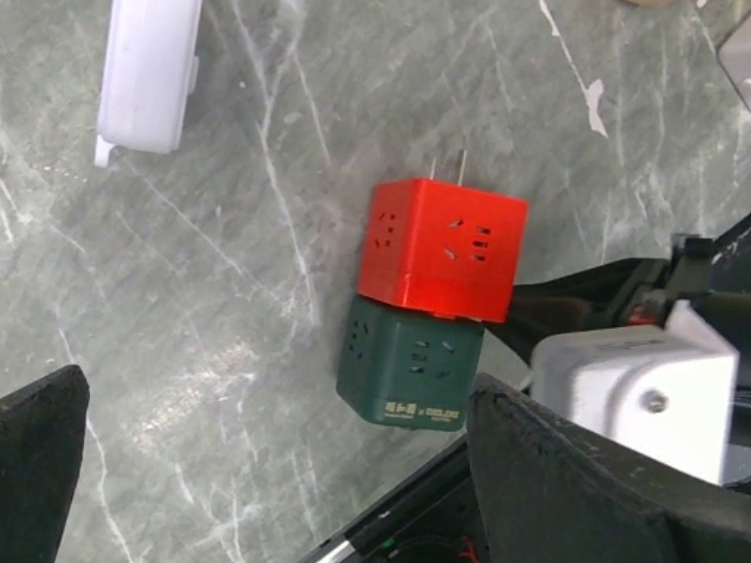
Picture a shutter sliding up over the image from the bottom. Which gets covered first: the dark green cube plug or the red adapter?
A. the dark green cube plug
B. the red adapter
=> A.
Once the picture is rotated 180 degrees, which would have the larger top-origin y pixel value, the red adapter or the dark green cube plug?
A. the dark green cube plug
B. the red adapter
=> B.
